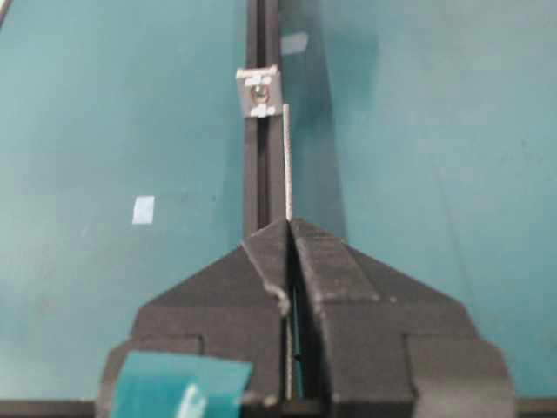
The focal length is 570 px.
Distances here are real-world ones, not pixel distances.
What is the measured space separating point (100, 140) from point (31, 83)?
0.08m

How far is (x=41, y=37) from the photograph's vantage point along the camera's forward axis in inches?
15.84

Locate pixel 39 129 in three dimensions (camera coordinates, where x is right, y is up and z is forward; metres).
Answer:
(-0.144, 0.054, 0.347)

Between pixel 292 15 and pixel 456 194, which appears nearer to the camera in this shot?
pixel 456 194

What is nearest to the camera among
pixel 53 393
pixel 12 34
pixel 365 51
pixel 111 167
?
pixel 53 393

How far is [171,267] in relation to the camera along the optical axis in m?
0.28

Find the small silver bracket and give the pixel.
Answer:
(258, 91)

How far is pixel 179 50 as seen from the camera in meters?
0.38

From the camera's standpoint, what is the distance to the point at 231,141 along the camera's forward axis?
32.5 centimetres

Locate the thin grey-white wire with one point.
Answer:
[287, 157]

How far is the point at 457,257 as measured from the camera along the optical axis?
0.27 m

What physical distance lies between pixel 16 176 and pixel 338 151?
0.18 m

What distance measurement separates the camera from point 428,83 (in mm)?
339

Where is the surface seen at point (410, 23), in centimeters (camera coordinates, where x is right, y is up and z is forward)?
(9.0, 12.8, 37.4)

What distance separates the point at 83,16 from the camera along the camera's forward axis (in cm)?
41.3

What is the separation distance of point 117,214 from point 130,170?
31mm

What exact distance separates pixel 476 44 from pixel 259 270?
30.7cm

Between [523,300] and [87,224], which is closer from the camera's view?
[523,300]

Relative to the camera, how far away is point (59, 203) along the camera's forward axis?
0.31m
